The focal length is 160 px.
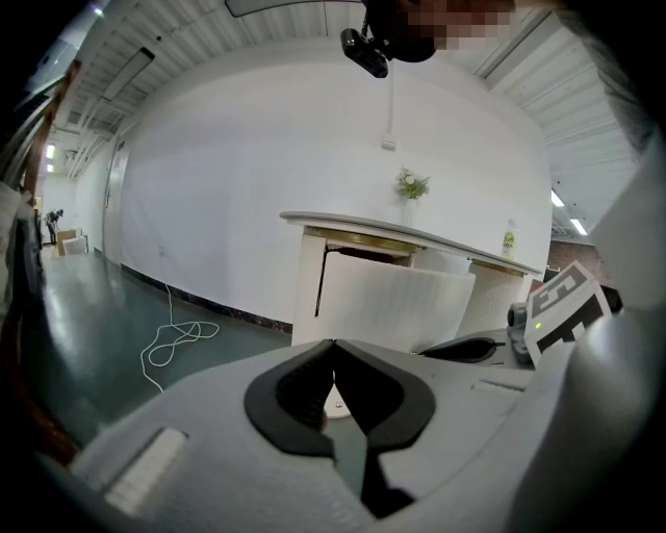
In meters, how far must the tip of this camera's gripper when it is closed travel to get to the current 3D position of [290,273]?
0.896

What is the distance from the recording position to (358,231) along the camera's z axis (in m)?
0.299

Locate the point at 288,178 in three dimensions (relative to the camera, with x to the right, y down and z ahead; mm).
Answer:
(-260, -526, 859)

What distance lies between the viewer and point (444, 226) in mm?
847

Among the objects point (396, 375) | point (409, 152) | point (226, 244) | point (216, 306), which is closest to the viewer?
point (396, 375)

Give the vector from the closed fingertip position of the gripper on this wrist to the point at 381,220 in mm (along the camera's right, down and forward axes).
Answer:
(279, -318, 760)

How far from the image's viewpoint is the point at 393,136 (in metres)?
0.740

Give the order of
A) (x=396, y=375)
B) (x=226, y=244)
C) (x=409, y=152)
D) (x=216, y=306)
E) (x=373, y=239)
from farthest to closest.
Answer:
1. (x=216, y=306)
2. (x=226, y=244)
3. (x=409, y=152)
4. (x=373, y=239)
5. (x=396, y=375)

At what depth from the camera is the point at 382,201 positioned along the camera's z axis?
0.850 m

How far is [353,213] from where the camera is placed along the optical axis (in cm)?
87.5

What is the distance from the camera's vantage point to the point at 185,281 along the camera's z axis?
3.453 ft

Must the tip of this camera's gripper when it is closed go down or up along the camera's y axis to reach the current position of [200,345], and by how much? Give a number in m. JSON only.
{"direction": "down", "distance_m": 0.431}

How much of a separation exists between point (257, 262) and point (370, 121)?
1.164 meters

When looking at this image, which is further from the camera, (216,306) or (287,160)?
(216,306)

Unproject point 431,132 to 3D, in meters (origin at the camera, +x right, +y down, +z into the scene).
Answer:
(0.650, -0.871, 0.739)

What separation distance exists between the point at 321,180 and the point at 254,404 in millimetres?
977

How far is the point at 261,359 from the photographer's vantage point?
76 millimetres

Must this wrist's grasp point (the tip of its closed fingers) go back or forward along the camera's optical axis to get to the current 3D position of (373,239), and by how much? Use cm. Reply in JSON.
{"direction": "forward", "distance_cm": 25.9}

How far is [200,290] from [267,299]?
0.641 meters

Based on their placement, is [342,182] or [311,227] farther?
[342,182]

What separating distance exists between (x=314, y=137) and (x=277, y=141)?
0.797 feet

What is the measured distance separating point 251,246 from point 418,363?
3.498 ft

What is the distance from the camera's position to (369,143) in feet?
2.588

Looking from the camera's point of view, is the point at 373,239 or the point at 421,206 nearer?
the point at 373,239

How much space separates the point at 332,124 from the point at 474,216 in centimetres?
109.4

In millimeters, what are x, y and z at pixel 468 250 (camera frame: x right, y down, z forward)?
(372, -41, 347)

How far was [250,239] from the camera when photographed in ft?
3.100
